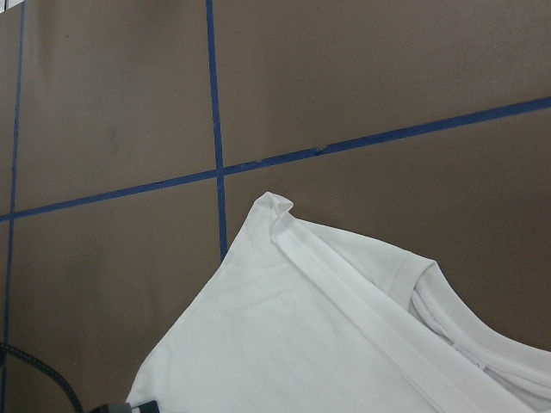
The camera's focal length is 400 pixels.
[request] How far is it from the surface at (531, 298) over to the surface at (291, 335)? A rough figure will do.
[reply] About 223 millimeters apart.
[request] Is the surface at (504, 378) further back in the scene than the surface at (291, 335)? Write 1 for yes and 0 for no.
[reply] 0
[request] Depth reading at the surface at (523, 73)? A rough figure will do.
[reply] Close to 365 millimeters.
[request] depth check: the surface at (531, 298) vs the surface at (27, 78), which is farther
[reply] Looks like the surface at (27, 78).
[request] What's the distance to the surface at (461, 21) from the camera position? A rough figure will do.
[reply] The camera is 394 millimeters from the surface at (461, 21).
[request] From this vantage point, how far off is the surface at (355, 157)? A rough figure will do.
[reply] 417 millimeters from the camera.
